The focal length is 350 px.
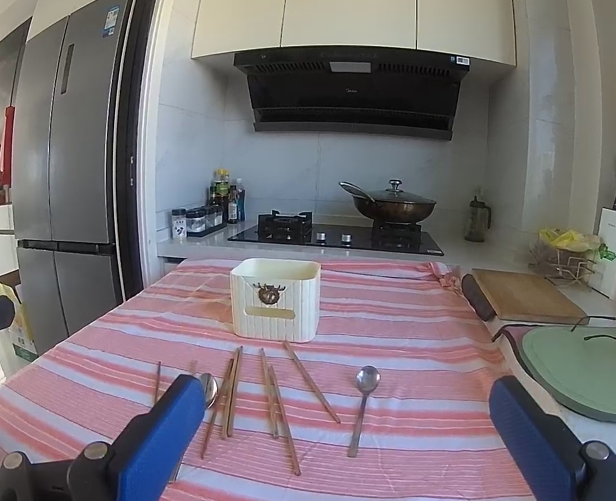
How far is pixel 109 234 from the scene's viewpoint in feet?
3.78

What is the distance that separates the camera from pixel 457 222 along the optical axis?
1.50 meters

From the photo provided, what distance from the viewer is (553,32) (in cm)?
81.3

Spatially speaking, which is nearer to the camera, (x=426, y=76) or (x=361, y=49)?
(x=361, y=49)

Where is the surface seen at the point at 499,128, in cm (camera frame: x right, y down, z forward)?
(78.4, -52.7, 122.3)

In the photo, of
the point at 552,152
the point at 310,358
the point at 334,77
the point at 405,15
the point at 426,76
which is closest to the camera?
the point at 310,358

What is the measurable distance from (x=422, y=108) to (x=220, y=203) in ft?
3.23

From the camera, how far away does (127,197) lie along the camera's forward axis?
1.08 meters

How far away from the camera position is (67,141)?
112.5 centimetres

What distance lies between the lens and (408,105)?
1.31 meters

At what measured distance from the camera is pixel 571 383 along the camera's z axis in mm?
339

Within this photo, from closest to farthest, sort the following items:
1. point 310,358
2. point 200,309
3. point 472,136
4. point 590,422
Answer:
point 590,422 → point 310,358 → point 200,309 → point 472,136

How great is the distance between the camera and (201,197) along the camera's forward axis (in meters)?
1.48

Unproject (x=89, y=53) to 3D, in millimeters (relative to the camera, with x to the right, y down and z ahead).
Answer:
(-912, -810, 1030)

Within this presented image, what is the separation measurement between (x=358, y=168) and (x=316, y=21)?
70.1 cm

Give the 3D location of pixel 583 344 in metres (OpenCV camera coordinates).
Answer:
(0.463, 0.153, 0.432)

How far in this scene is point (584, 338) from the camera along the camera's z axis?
44.9cm

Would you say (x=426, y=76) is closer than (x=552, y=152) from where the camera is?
No

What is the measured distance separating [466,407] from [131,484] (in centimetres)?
48.5

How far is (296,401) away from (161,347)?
292 mm

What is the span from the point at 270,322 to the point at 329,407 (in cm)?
22.7

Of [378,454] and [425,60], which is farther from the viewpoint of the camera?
[425,60]

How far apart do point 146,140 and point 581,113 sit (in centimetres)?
146.9
